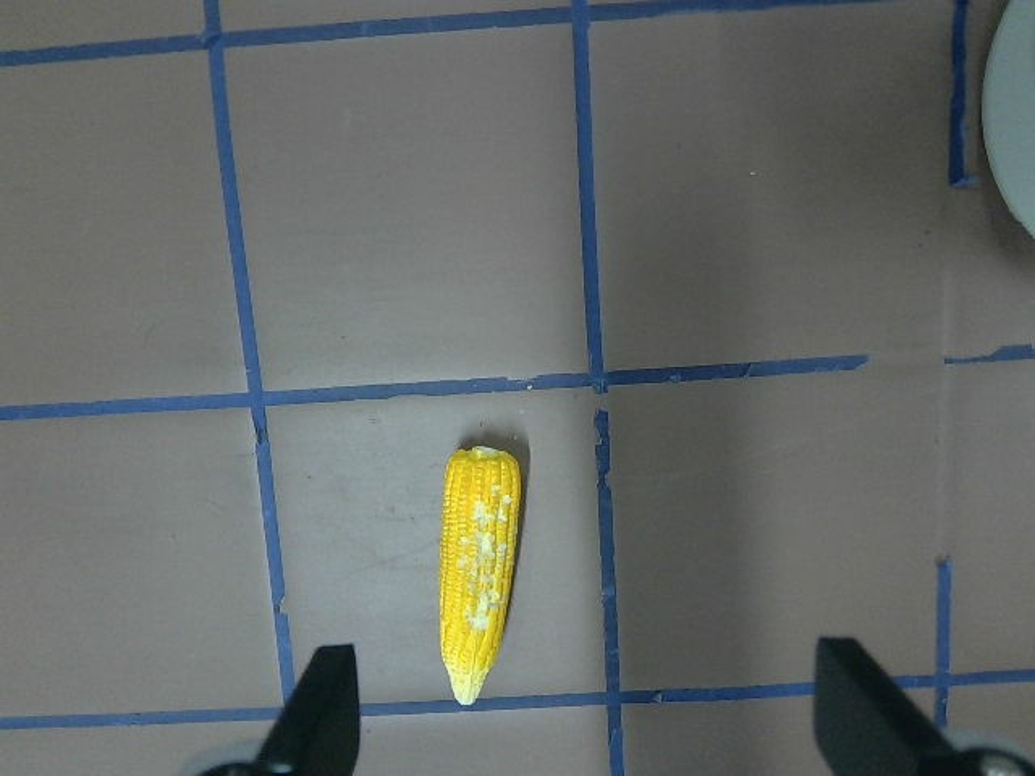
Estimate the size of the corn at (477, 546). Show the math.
True size ≈ 17.8 cm
Edges: (465, 704), (485, 448)
Size in pixels = √((485 − 465)² + (704 − 448)²) = 257 px
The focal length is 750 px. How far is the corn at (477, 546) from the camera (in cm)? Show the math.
Distance = focal length × true size ÷ size in pixels = 750 × 17.8 ÷ 257 = 51.9 cm
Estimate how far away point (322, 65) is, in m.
0.48
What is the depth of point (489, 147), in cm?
48.8
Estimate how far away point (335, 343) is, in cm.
51.0
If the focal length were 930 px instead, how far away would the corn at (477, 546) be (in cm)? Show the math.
Distance = focal length × true size ÷ size in pixels = 930 × 17.8 ÷ 257 = 64.4 cm
